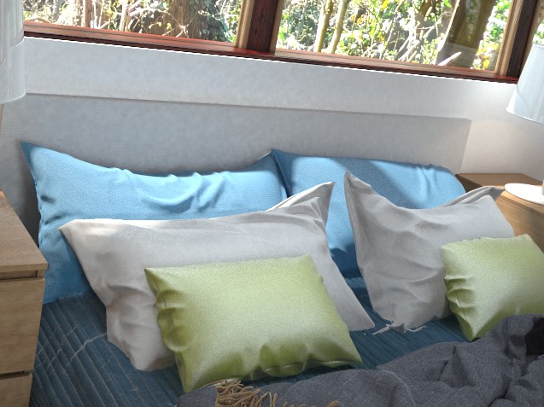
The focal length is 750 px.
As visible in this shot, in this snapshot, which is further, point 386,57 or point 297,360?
point 386,57

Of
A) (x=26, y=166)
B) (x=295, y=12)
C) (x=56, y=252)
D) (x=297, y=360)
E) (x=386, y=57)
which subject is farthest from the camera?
(x=386, y=57)

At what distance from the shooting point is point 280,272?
6.12 ft

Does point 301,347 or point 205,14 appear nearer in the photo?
point 301,347

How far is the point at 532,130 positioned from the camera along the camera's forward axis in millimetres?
3348

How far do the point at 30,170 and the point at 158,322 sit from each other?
60 cm

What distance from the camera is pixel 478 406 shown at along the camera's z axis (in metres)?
1.59

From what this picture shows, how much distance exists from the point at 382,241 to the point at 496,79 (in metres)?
1.24

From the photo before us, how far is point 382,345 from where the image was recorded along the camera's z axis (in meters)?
2.04

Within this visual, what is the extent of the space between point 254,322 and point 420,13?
172 centimetres

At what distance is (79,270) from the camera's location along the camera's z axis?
6.37 ft

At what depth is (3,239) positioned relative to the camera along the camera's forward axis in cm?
170

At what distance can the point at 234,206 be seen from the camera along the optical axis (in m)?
2.23

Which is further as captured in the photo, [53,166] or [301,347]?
[53,166]

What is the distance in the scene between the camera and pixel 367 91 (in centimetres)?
276

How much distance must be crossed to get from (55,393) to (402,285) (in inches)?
39.6

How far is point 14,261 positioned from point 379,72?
1.62m

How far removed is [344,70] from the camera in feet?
8.76

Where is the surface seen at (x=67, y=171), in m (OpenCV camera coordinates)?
(-0.55, -0.09, 2.01)

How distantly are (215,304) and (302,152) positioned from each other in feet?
3.42

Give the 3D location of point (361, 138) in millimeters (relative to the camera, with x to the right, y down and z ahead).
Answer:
(334, -243, 2779)

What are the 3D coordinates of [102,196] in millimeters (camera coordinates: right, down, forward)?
(-455, -19, 2004)

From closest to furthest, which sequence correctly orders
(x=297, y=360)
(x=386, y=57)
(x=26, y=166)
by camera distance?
(x=297, y=360) → (x=26, y=166) → (x=386, y=57)
